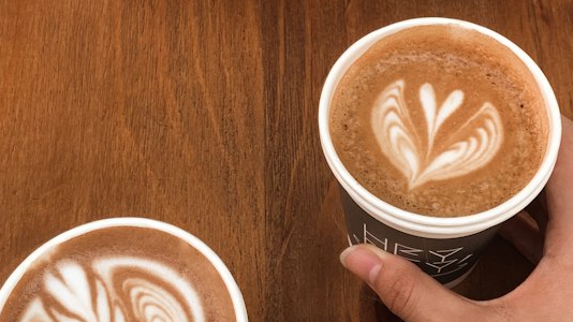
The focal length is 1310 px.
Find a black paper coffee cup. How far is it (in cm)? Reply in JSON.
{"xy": [422, 229], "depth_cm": 42.7}
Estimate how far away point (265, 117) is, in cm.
53.9
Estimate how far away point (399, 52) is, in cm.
47.2
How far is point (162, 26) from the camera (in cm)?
56.7
